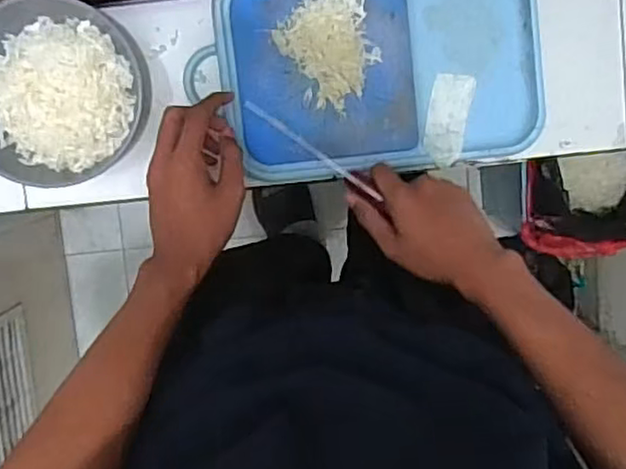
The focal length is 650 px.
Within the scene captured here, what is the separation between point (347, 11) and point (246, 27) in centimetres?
9.4

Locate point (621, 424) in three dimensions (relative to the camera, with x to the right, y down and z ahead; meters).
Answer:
(0.195, 0.119, 0.416)

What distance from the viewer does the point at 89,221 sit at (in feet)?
4.606

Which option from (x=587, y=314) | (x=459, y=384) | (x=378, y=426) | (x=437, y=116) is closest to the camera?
(x=378, y=426)

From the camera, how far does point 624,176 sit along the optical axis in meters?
1.061

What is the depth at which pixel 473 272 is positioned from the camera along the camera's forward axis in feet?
1.672

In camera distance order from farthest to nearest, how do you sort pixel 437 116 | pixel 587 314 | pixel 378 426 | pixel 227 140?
pixel 587 314 → pixel 437 116 → pixel 227 140 → pixel 378 426

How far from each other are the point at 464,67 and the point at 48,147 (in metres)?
0.393

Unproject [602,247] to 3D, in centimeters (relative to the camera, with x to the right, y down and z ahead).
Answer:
(49.1, 1.9, 109.5)

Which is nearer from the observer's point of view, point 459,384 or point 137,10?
point 459,384

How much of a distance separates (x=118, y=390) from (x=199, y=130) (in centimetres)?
21.2

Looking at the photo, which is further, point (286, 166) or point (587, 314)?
point (587, 314)

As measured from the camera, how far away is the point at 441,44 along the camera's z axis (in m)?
0.619

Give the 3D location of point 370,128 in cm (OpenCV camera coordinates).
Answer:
(5.4, -10.2, 60.8)

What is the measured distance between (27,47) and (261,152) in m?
0.224

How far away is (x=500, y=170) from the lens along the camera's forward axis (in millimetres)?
1363

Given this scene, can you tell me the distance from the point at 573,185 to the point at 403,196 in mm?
643

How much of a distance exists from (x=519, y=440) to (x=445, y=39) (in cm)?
39.5

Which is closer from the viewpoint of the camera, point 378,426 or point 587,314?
point 378,426

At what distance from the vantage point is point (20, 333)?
3.862 ft

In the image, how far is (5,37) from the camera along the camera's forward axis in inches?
22.24

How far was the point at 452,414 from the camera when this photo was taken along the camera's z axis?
0.377m

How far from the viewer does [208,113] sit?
539mm
